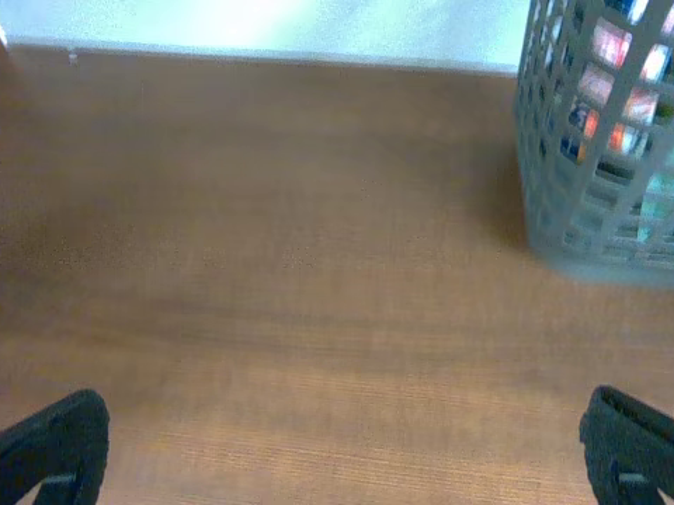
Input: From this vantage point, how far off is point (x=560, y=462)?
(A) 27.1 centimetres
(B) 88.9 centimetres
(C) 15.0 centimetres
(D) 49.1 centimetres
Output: (A)
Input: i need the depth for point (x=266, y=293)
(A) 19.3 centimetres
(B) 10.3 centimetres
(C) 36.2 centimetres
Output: (C)
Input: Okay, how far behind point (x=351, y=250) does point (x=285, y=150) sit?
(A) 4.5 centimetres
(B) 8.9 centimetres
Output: (B)
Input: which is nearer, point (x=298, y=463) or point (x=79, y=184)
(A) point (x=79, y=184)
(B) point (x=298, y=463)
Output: (B)
